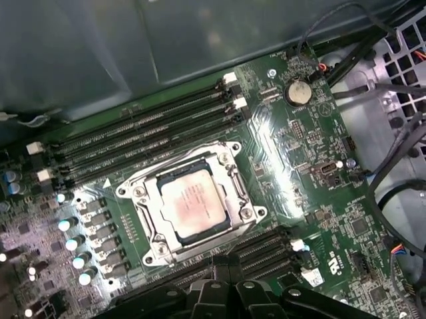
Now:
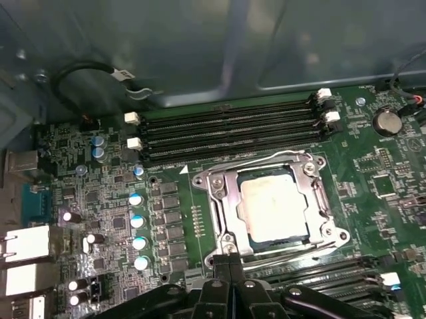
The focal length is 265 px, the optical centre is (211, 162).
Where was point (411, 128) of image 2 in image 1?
[322, 92]
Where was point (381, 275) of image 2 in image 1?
[291, 243]
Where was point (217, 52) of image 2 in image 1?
[97, 73]
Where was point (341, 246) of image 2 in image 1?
[260, 221]
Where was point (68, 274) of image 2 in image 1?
[23, 300]
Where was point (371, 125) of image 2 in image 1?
[283, 97]
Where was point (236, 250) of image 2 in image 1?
[167, 247]
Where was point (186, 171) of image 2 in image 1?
[109, 184]
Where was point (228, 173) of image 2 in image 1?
[147, 179]
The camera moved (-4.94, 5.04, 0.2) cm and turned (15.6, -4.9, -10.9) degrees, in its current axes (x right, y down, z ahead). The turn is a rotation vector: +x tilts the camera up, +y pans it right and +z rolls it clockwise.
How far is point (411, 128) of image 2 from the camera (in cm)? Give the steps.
In image 1: (322, 92)
Lens distortion: small
Without the rotation = (322, 92) rotated by (-15.6, 4.9, 10.9) degrees = (351, 189)
Shift in y = 189 - 128 = 61 px
Pixels from centre = 189 - 162 = 27 px
Depth = (focal length × move down - pixels from centre × move ahead) / shift = (265 × 5.04 - 27 × 0.2) / 61 = (1335.6 - 5.4) / 61 = 1330.2 / 61 = 21.8 cm
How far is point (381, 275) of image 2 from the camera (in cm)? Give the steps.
In image 1: (291, 243)
Lens distortion: small
Without the rotation = (291, 243) rotated by (-15.6, 4.9, 10.9) degrees = (303, 355)
Shift in y = 355 - 275 = 80 px
Pixels from centre = 355 - 162 = 193 px
Depth = (focal length × move down - pixels from centre × move ahead) / shift = (265 × 5.04 - 193 × 0.2) / 80 = (1335.6 - 38.6) / 80 = 1297 / 80 = 16.2 cm
